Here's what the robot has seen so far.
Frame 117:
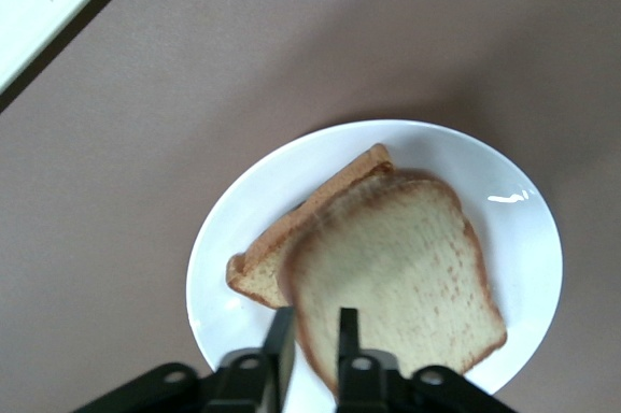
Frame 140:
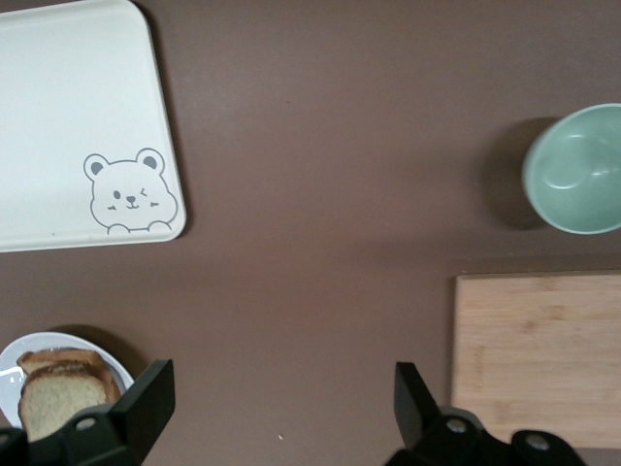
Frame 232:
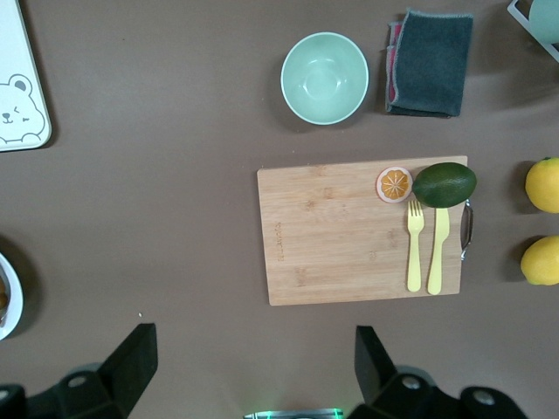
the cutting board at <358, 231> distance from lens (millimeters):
555
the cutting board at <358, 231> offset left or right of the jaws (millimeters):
141 to the right
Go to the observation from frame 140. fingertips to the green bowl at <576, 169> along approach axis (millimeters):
229
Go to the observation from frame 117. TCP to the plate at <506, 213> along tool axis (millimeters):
81
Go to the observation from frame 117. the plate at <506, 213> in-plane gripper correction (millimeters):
104 to the right, 33 up
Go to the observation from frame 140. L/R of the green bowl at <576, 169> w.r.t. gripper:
right
